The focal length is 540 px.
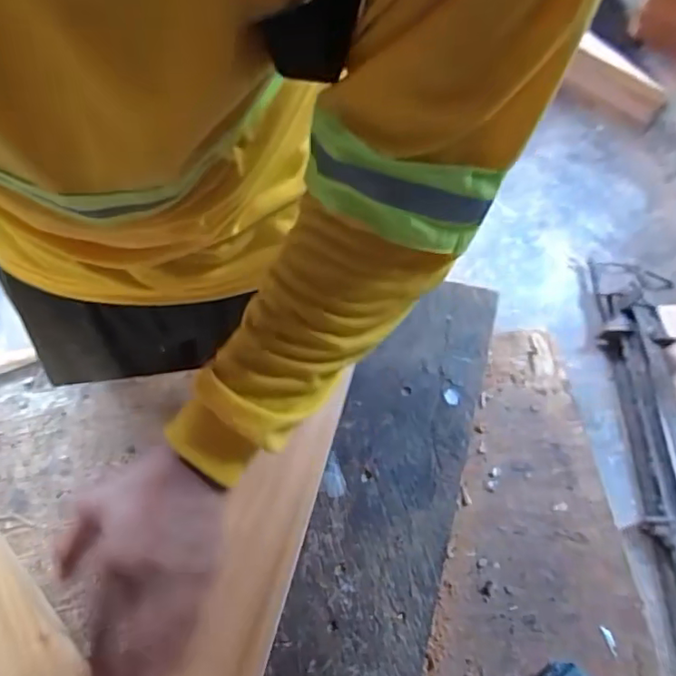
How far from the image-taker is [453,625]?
396 millimetres

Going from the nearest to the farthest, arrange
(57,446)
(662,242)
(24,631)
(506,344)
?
(24,631), (57,446), (506,344), (662,242)

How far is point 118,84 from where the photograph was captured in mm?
242

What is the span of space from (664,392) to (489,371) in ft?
3.35

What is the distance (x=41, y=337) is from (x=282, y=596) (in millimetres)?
419

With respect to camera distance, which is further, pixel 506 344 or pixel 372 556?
pixel 506 344

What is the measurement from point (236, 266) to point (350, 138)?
24.7 centimetres

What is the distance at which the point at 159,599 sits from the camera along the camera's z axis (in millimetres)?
307

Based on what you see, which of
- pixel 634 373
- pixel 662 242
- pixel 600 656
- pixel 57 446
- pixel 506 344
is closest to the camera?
pixel 600 656

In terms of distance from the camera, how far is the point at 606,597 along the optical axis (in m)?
0.41

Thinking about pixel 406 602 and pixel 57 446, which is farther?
pixel 57 446

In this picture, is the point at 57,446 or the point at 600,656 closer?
the point at 600,656

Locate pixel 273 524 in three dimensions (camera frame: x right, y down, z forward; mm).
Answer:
(-50, 146, 397)

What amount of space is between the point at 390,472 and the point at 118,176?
29.2 centimetres

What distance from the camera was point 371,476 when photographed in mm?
438

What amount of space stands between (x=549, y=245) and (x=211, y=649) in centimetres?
148.5

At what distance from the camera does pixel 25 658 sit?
1.113 ft

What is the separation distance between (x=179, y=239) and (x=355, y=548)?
278 millimetres

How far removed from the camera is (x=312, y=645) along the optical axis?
14.51 inches

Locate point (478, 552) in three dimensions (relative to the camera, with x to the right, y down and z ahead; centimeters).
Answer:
(11.4, 17.7, 42.9)

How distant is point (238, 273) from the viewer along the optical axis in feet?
1.76

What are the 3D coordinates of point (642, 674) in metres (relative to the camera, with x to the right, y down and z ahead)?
(0.225, 0.250, 0.385)

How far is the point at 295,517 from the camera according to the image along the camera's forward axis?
1.330 ft
